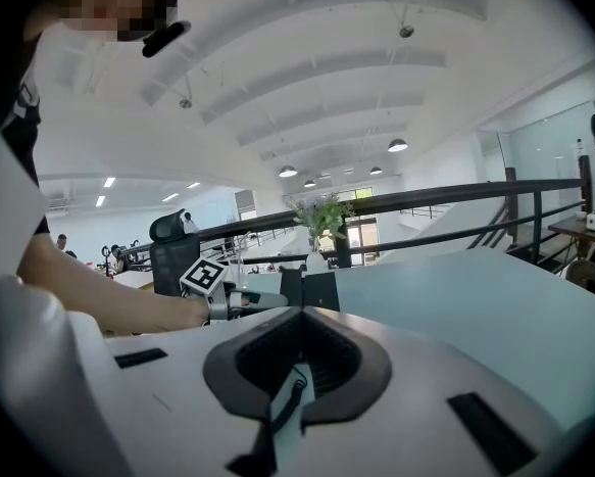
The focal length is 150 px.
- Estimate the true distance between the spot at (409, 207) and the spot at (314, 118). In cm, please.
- 437.3 cm.
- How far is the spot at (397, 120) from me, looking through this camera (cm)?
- 342.5 cm.
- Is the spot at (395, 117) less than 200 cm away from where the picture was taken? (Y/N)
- N.
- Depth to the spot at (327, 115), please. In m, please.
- 3.466 m.
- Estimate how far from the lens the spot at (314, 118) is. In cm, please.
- 357.5 cm.
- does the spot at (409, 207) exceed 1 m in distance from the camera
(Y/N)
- N.
